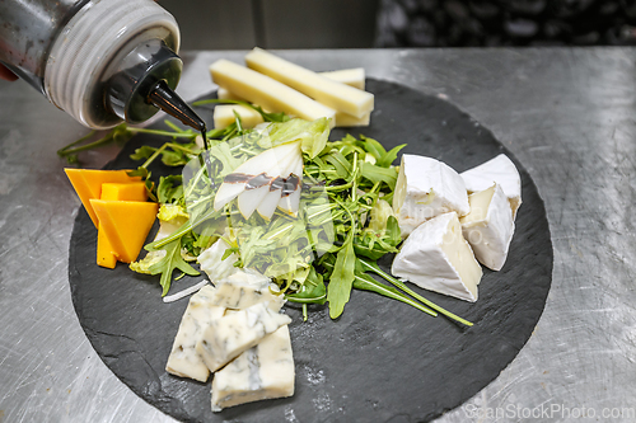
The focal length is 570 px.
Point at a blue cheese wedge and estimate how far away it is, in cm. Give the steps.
Position in the image: (191, 335)
Endpoints: (182, 376), (207, 286)
Span in pixels = sqrt((207 - 182)^2 + (376 - 286)^2) = 93 px
Physical span ≈ 5.1 cm
Distance = focal length * physical span / span in pixels = 570 * 5.1 / 93 = 31.3 cm
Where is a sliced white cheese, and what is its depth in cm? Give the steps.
Position in the image: (312, 84)
Endpoints: (246, 55), (372, 109)
Span in pixels = sqrt((372 - 246)^2 + (109 - 55)^2) = 137 px
Physical span ≈ 10.4 cm
Distance = focal length * physical span / span in pixels = 570 * 10.4 / 137 = 43.3 cm
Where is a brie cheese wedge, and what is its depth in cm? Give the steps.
Position in the image: (439, 259)
Endpoints: (410, 235), (476, 290)
Span in pixels = sqrt((476 - 410)^2 + (290 - 235)^2) = 86 px
Physical span ≈ 5.0 cm
Distance = focal length * physical span / span in pixels = 570 * 5.0 / 86 = 33.1 cm
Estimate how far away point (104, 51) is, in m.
0.321
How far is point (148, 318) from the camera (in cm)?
33.7
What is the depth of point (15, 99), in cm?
48.9
